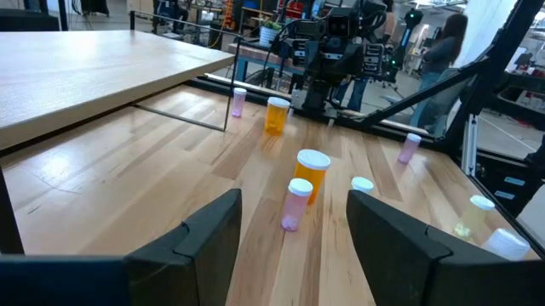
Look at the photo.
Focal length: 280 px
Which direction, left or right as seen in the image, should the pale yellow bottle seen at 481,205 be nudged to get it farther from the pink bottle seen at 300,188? right
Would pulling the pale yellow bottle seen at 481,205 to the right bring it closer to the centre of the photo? no
